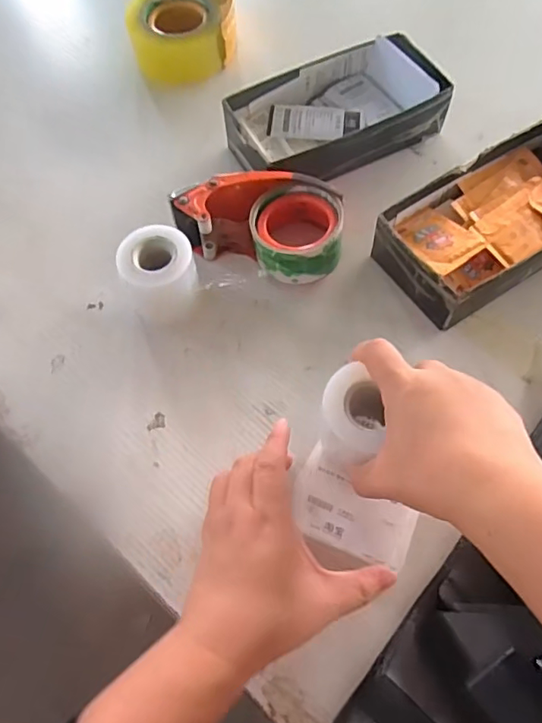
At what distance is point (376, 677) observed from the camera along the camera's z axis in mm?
337

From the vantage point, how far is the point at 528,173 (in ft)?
1.64

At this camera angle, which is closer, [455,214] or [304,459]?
[304,459]

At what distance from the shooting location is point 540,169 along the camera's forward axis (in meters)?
0.50

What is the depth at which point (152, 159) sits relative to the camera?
1.934 feet

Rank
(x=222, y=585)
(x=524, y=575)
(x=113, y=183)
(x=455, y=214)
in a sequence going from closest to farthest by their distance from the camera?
(x=524, y=575) → (x=222, y=585) → (x=455, y=214) → (x=113, y=183)

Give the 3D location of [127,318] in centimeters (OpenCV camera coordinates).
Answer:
(-13.2, -3.9, 49.5)

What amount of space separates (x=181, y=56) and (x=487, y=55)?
1.198ft

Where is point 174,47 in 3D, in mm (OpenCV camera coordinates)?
(-107, -349, 599)

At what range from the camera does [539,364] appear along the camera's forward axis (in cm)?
46.3

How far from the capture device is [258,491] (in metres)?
0.36

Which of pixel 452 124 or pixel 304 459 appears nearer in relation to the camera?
pixel 304 459

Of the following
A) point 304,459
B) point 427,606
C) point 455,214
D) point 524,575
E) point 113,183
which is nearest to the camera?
point 524,575

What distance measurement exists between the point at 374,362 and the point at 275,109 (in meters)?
0.34

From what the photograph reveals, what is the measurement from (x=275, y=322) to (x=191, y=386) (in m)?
0.09

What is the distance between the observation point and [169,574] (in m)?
0.40

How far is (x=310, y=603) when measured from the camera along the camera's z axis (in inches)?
12.79

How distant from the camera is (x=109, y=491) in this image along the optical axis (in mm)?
421

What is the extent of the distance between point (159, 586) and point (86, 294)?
0.27 metres

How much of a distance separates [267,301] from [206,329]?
6.2 cm

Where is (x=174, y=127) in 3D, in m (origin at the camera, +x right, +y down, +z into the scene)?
(-0.110, -0.266, 0.613)

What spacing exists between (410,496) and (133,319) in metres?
0.30

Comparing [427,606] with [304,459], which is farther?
[304,459]
